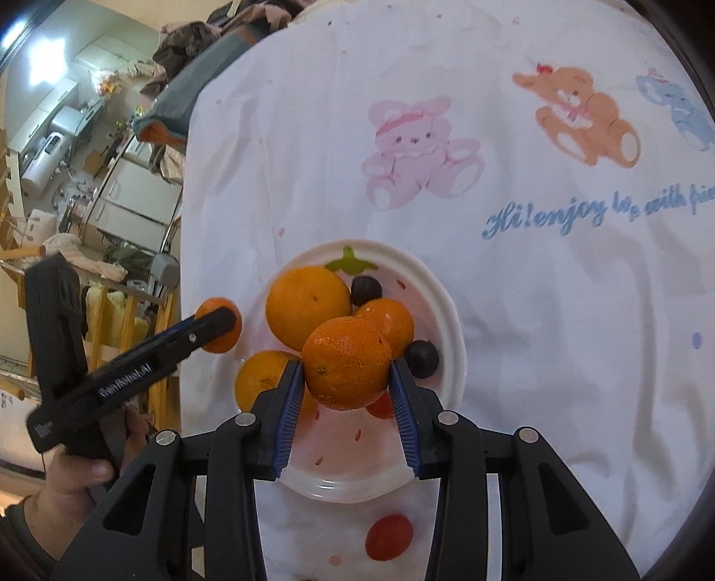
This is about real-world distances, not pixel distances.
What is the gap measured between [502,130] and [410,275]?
5.83 inches

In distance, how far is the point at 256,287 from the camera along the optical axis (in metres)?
0.270

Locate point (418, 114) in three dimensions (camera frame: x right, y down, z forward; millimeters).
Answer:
(71, -182, 224)

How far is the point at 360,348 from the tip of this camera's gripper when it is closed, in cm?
2.4

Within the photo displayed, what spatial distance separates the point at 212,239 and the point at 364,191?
0.668 ft

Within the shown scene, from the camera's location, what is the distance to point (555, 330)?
125 millimetres

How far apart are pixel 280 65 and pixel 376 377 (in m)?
0.591

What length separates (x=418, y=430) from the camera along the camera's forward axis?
0.071 metres

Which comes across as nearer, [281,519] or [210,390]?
[281,519]

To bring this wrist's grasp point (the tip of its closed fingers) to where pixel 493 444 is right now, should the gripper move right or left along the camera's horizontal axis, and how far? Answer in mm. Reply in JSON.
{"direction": "right", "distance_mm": 43}

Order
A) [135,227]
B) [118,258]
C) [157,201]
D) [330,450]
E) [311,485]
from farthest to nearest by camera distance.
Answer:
[157,201]
[135,227]
[118,258]
[330,450]
[311,485]

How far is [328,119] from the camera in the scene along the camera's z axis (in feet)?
0.940

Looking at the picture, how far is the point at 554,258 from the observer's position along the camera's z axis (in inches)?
5.26

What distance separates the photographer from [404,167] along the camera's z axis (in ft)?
0.720

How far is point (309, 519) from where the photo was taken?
0.174 metres

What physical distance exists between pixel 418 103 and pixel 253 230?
0.232m

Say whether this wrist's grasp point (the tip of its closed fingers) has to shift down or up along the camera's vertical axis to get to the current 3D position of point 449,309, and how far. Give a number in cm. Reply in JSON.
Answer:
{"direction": "up", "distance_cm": 2.9}

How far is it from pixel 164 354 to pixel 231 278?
0.180 meters

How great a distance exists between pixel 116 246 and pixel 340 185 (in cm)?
235.6

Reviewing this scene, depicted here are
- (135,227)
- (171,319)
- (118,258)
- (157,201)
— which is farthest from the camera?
(157,201)

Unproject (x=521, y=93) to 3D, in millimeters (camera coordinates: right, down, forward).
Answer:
(157, -185, 159)

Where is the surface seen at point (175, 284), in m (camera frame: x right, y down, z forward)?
(-1.159, -0.090, 1.604)

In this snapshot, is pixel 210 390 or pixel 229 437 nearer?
pixel 229 437

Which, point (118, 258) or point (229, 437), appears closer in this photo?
point (229, 437)

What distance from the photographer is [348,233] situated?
0.767 feet

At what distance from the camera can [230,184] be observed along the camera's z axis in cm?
34.0

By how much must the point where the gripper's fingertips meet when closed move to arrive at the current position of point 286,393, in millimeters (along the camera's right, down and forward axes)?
(-22, -3, -38)
